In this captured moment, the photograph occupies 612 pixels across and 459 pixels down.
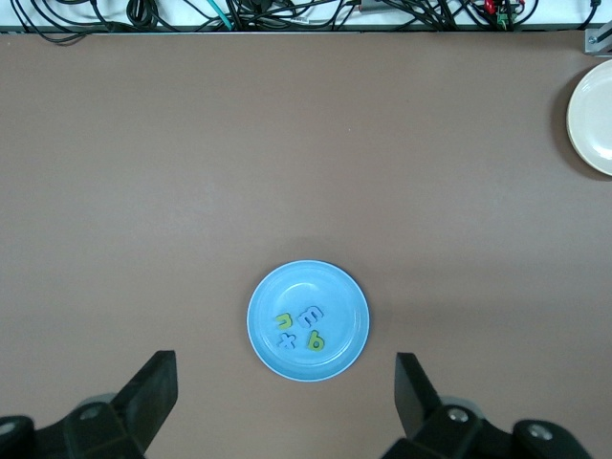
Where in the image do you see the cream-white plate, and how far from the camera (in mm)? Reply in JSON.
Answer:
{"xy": [598, 115], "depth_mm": 624}

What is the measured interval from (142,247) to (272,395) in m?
0.335

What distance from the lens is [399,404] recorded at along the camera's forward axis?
14.4cm

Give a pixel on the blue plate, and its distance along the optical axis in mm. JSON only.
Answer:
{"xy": [348, 335], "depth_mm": 621}

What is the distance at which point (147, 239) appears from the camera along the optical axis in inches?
24.87

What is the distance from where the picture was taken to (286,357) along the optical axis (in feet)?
2.040

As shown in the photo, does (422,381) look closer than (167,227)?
Yes

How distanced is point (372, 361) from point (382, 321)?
0.071 metres

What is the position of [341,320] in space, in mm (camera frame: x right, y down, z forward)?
(55, 147, 623)

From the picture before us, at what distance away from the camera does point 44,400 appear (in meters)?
0.630

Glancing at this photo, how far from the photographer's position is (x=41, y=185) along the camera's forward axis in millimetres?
633

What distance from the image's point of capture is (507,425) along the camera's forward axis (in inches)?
24.62

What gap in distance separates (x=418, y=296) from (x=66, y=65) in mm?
725

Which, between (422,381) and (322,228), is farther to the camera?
(322,228)

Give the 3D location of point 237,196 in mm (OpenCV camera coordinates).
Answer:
(-122, -63, 632)

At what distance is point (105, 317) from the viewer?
0.631m

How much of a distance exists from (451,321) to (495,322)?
7.6 cm

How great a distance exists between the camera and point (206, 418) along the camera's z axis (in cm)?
62.9
